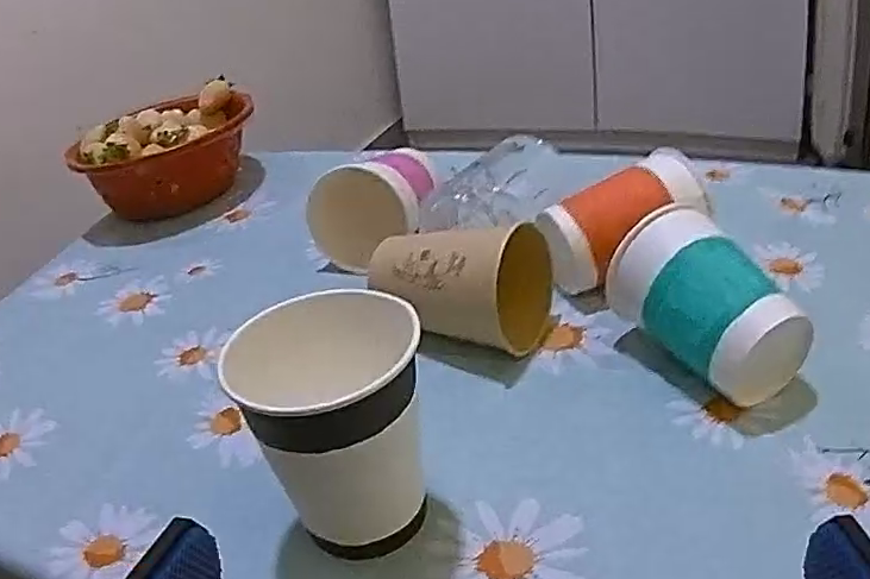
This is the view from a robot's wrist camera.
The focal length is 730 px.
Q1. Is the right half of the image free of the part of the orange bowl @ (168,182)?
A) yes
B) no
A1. A)

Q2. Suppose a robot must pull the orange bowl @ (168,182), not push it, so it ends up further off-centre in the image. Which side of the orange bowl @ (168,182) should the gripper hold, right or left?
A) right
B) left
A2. B)

